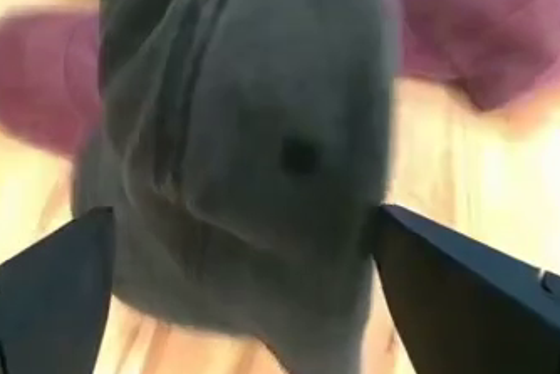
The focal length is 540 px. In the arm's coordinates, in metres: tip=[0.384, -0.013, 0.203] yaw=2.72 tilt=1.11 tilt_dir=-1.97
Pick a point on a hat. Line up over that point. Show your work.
Hat: at (243, 116)
Going straight down, the gripper lands at: (252, 289)
Gap right in the image ≈ -0.002 m
Gap up in the image ≈ 0.022 m
Image right, in the arm's axes = (cos(yaw), sin(yaw)) = (cos(2.72), sin(2.72)) = (-0.912, 0.409)
Image up, in the arm's axes = (-sin(yaw), cos(yaw)) = (-0.409, -0.912)
Move = gap right * image right + gap up * image up = -0.002 * (-0.912, 0.409) + 0.022 * (-0.409, -0.912) = (-0.007, -0.021) m
New position = tip + move = (0.384, -0.013) + (-0.007, -0.021) = (0.377, -0.034) m
Length of the move = sqrt((-0.007)^2 + (-0.021)^2) = 0.022 m
Lined up before moving (within 0.02 m)? 0.022 >= 0.02, so no
